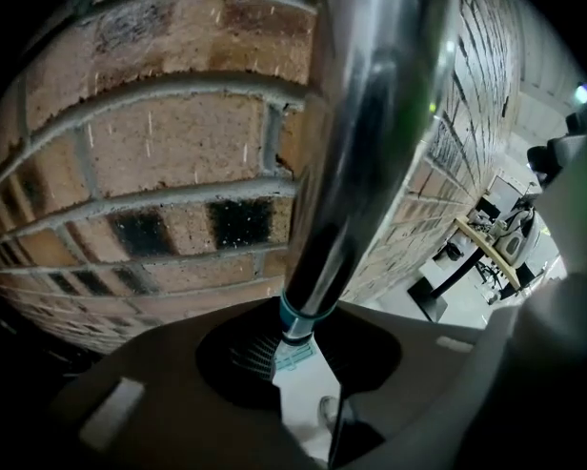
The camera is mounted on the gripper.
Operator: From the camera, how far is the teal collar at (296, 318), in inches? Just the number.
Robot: 2.9
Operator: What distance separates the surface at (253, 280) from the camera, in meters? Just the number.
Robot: 0.171
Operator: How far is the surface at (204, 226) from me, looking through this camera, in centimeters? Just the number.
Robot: 9.8
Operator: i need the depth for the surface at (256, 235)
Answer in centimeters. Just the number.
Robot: 12.3
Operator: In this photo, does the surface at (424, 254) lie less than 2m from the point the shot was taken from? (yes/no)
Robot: Yes.
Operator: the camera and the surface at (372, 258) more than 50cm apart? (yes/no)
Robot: No.
